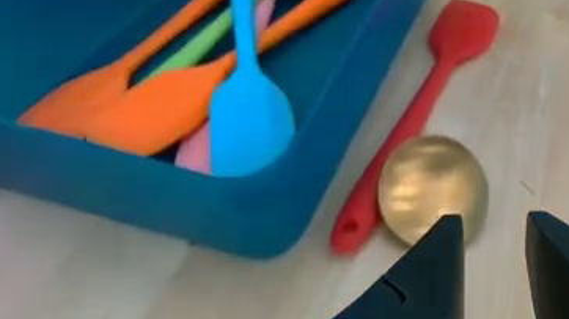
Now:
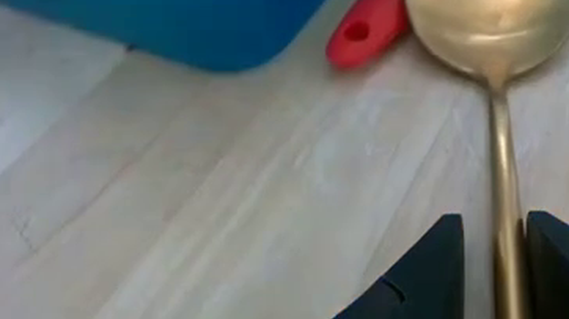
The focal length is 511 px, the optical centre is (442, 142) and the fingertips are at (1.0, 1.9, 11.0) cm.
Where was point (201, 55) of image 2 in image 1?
[248, 251]
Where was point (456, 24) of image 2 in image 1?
[413, 219]
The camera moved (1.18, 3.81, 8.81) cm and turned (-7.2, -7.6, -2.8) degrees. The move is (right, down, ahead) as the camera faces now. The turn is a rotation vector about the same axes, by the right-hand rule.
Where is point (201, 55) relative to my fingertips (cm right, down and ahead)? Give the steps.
Same point in image 1: (248, 251)
Lens distortion: small
Without the rotation = (248, 251) rotated by (7.2, 7.6, 2.8) degrees = (322, 175)
Shift in x = 322 - 201 = 121 px
Pixels from centre = 322 - 442 = -120 px
Depth = (focal length * move right - pixels from centre * move ahead) / shift = (511 * 1.18 - (-120) * 8.81) / 121 = (602.98 - (-1057.2)) / 121 = 1660.18 / 121 = 13.7 cm
Right of the camera = (x - centre x) * depth / focal length = (201 - 442) * 13.7 / 511 = -6.5 cm
Down from the camera = (y - centre y) * depth / focal length = (55 - 142) * 13.7 / 511 = -2.3 cm
From the fingertips = (right, down, depth) - fingertips = (-6.5, -2.3, 13.7) - (1.0, 1.9, 11.0) = (-7.5, -4.2, 2.7) cm
Between the fingers? no
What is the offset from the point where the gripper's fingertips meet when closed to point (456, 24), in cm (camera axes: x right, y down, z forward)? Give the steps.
Same point in image 1: (413, 219)
Lens distortion: small
Without the rotation = (413, 219) rotated by (7.2, 7.6, 2.8) degrees = (479, 154)
Shift in y = 154 - 24 = 130 px
Pixels from centre = 154 - 142 = 12 px
Depth = (focal length * move down - pixels from centre * move ahead) / shift = (511 * 3.81 - 12 * 8.81) / 130 = (1946.91 - 105.72) / 130 = 1841.19 / 130 = 14.2 cm
Right of the camera = (x - centre x) * depth / focal length = (456 - 442) * 14.2 / 511 = 0.4 cm
Down from the camera = (y - centre y) * depth / focal length = (24 - 142) * 14.2 / 511 = -3.3 cm
From the fingertips = (right, down, depth) - fingertips = (0.4, -3.3, 14.2) - (1.0, 1.9, 11.0) = (-0.6, -5.2, 3.2) cm
Between the fingers? no
